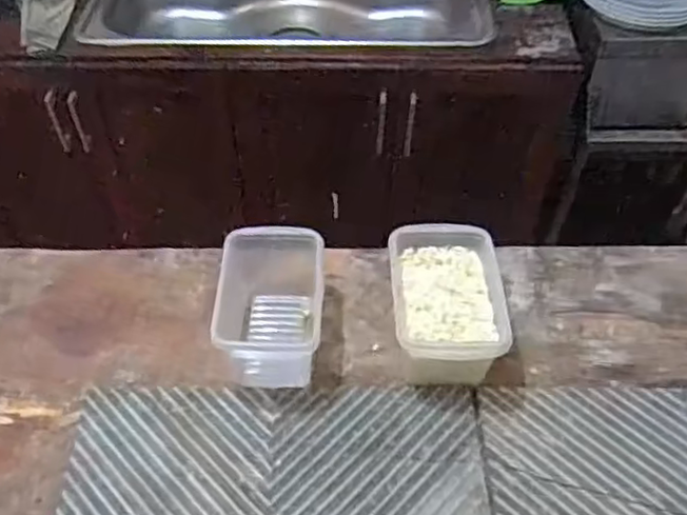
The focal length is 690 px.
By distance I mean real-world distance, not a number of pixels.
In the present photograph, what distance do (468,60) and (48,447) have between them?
1.021m

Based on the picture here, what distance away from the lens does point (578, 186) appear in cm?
145.7

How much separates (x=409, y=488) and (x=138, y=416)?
10.85 inches

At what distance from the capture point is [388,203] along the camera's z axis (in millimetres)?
1445

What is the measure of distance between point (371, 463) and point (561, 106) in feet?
3.162

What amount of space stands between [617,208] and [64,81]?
3.818 feet

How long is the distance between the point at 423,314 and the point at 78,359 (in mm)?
377

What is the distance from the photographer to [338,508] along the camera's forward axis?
0.634 m

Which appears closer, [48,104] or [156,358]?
[156,358]

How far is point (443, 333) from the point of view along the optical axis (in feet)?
2.206

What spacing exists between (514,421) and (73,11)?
1.229 m

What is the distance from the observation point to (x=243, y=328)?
0.764 metres

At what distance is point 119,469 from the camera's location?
647mm

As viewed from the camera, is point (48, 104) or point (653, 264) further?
point (48, 104)

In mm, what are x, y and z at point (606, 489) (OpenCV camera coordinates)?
(234, 208, 646)

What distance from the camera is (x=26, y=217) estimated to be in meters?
1.532

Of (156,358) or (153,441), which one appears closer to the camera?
(153,441)

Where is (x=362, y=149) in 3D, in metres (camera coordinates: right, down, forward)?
(0.039, -0.225, 1.429)

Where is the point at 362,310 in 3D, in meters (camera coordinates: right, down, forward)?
(0.021, 0.059, 0.781)

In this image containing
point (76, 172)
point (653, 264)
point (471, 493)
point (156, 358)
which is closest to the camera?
point (471, 493)

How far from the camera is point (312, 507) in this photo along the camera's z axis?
24.89 inches

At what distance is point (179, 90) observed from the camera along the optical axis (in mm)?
1431

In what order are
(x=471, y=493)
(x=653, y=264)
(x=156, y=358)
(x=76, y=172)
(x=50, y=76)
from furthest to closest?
(x=76, y=172) → (x=50, y=76) → (x=653, y=264) → (x=156, y=358) → (x=471, y=493)
